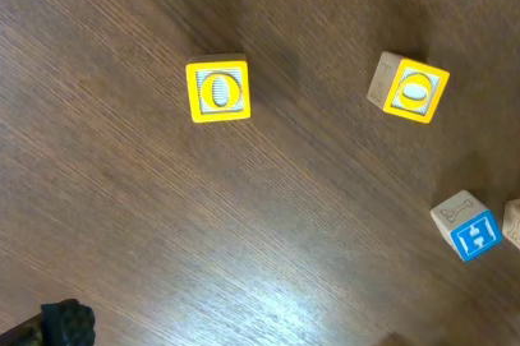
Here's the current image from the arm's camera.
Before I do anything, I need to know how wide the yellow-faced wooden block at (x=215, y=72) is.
around 3.1 centimetres
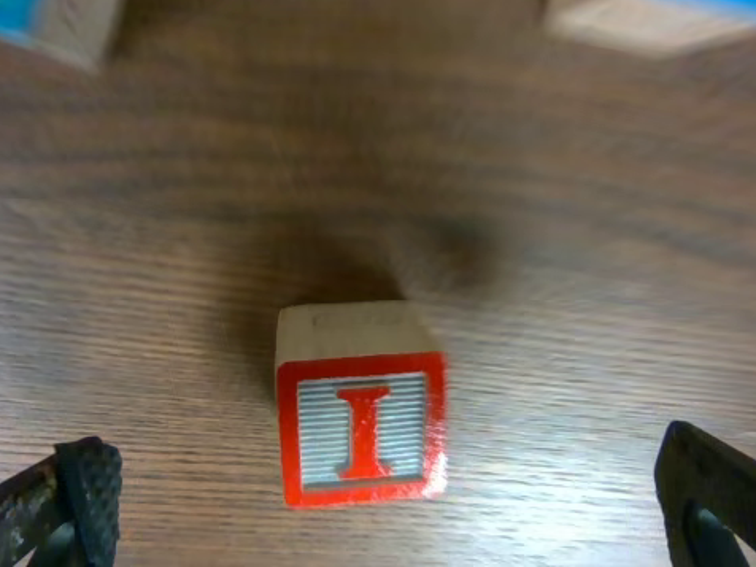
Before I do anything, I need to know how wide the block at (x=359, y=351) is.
around 2.9 centimetres
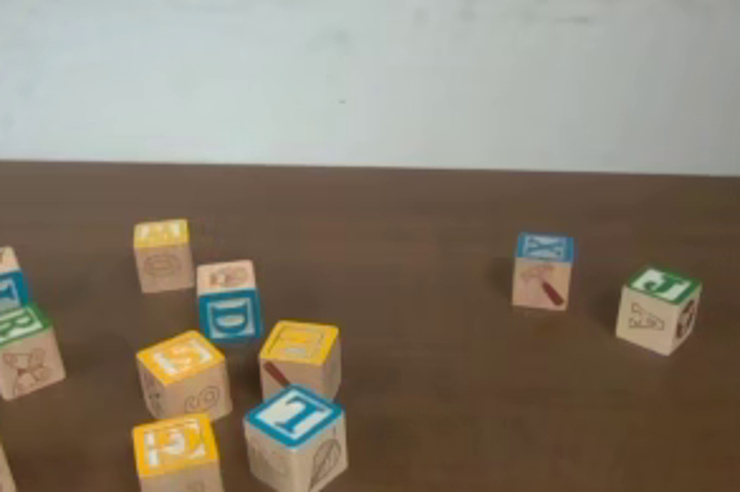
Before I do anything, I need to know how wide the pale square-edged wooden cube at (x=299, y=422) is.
around 4.6 centimetres
